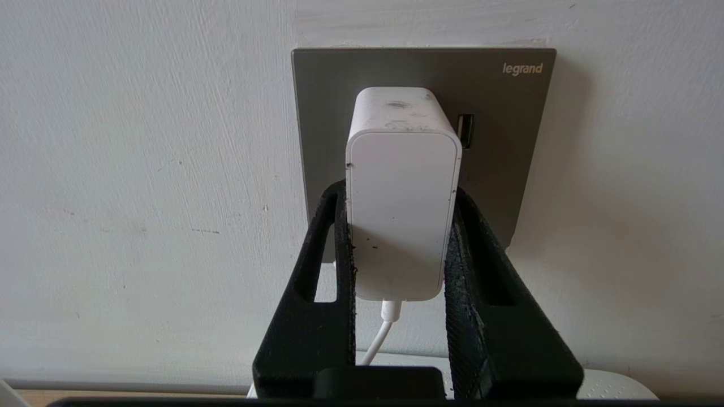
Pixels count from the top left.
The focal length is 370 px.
the adapter at 403,192–the wall socket at 509,112 distance (inches):
2
point 420,218 depth (inches):
4
point 298,198 z-depth (inches):
6
the wall socket at 509,112 vs the adapter at 403,192 farther:
wall socket
point 34,48 or point 300,326 in front:
point 300,326
viewer distance to point 635,174 (inches):
6
estimated depth of point 400,211 (inches):
4
point 43,46 camera distance (inches):
5
